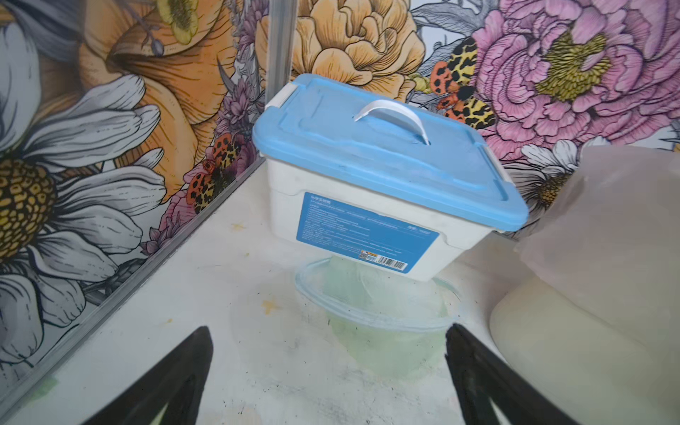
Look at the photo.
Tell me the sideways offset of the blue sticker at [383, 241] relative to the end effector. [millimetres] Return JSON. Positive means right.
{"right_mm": 70}
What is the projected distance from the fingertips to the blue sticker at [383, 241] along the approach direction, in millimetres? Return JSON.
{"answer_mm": 210}
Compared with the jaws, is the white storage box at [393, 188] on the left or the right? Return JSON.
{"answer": "right"}
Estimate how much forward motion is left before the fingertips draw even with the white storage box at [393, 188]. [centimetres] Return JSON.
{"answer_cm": 16.5}
